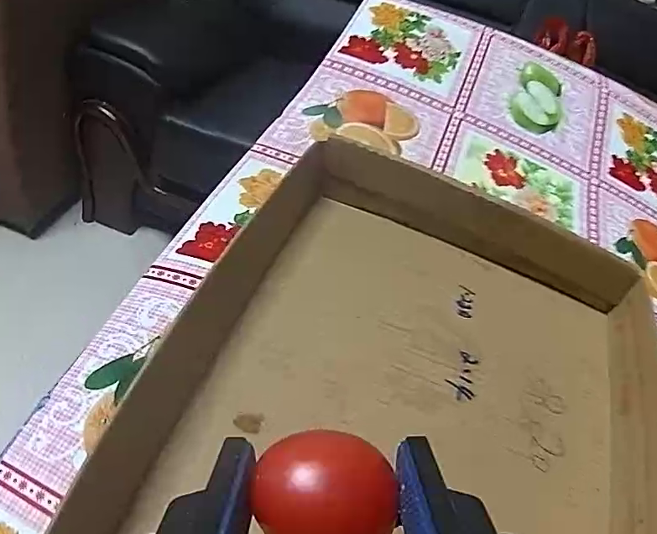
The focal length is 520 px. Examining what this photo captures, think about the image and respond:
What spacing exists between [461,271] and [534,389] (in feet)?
0.258

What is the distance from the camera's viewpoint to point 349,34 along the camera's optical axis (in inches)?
16.50

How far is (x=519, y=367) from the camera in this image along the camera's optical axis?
23.9cm

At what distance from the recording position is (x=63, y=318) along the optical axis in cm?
114.4

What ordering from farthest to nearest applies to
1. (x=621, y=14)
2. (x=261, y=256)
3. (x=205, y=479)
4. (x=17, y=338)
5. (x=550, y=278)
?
(x=621, y=14) > (x=17, y=338) > (x=550, y=278) > (x=261, y=256) > (x=205, y=479)

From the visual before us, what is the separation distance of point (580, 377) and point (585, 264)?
0.068 metres

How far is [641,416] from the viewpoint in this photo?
21.5 centimetres

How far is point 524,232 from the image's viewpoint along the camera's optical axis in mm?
275

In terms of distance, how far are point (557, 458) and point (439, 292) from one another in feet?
0.340

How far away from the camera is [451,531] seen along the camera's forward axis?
0.268 ft

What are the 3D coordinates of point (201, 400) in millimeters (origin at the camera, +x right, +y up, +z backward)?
(-50, -52, -195)

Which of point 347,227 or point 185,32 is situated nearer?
point 347,227

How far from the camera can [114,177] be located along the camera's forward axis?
1.254 meters

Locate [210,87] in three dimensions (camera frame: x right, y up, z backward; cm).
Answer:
(-28.1, 43.5, -117.2)

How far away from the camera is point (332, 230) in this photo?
0.930ft

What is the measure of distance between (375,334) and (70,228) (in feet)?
4.450

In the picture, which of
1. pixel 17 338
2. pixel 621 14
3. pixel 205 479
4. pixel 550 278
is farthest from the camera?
pixel 621 14

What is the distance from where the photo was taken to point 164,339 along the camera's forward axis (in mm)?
169

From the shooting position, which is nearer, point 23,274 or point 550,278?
point 550,278

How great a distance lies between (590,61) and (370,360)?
1234mm

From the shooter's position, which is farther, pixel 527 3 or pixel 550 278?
pixel 527 3

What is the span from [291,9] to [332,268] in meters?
1.296

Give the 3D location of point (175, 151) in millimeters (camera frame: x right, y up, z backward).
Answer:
(-347, 269, -1132)
